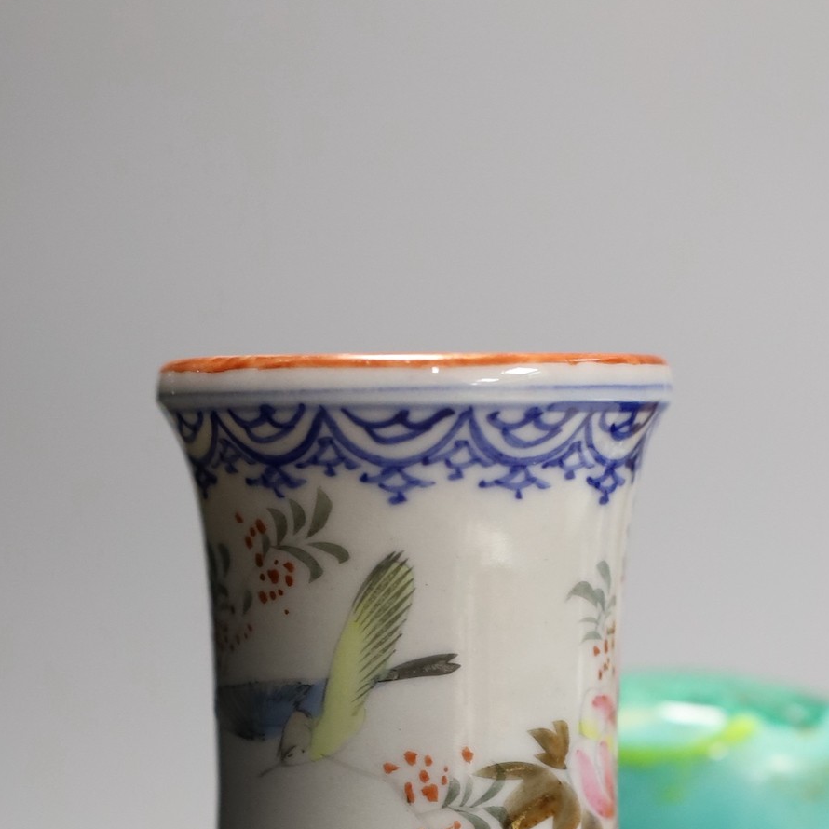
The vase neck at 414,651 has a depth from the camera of 63 cm.
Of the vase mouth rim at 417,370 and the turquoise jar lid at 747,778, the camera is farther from the turquoise jar lid.
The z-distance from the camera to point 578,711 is 65 cm.
